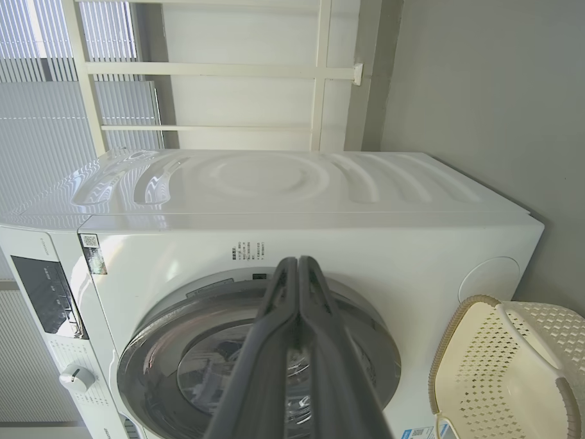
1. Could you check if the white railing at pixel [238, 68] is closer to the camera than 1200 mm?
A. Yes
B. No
A. Yes
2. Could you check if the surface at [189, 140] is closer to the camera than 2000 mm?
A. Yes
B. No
A. Yes
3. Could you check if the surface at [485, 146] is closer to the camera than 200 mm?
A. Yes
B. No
B. No
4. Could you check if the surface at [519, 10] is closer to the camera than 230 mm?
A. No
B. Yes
A. No
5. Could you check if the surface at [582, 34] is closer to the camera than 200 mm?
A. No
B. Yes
A. No
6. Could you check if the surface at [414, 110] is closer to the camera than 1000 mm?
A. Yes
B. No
A. Yes
